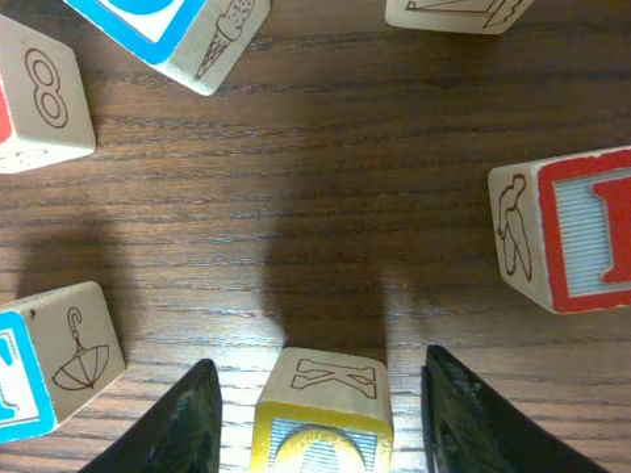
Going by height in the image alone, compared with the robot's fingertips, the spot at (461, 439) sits lower.
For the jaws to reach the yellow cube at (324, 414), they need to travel 3 mm to the right, 1 mm down and 6 mm back.
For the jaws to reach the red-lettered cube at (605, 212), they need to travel 55 mm to the right, 42 mm up and 2 mm forward.
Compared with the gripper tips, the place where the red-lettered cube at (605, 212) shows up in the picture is higher.
